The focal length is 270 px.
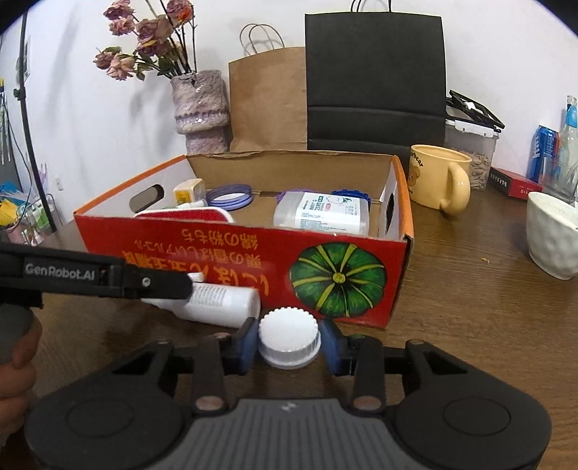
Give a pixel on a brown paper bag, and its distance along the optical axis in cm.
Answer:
(267, 101), 50.2 cm

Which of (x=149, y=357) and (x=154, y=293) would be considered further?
(x=154, y=293)

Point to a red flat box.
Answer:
[516,184]

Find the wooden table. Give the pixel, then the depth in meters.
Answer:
(469, 307), 0.182 meters

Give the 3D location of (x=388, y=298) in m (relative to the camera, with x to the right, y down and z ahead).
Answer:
(0.061, 0.023, 0.158)

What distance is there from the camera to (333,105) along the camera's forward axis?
42.8cm

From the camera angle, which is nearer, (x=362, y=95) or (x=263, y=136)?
(x=362, y=95)

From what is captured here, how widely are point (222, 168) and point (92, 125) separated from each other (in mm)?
934

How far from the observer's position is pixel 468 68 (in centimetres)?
35.6

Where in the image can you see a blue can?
(542, 152)

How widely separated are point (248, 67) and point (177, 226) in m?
0.513

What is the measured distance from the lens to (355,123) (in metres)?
0.431

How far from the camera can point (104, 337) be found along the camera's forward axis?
176mm

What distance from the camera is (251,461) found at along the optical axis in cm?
3.9

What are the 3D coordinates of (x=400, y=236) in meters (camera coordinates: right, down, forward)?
(0.063, -0.013, 0.144)

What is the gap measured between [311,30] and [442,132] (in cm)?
29.9

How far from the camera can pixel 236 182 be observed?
405 millimetres

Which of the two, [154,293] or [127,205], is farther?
[127,205]

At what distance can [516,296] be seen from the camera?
18.3 cm

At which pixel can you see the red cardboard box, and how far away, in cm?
(245, 267), 18.0 cm

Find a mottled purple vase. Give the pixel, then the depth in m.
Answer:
(201,108), 0.517 m

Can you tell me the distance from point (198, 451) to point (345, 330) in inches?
5.90

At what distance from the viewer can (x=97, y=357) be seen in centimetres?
15.8
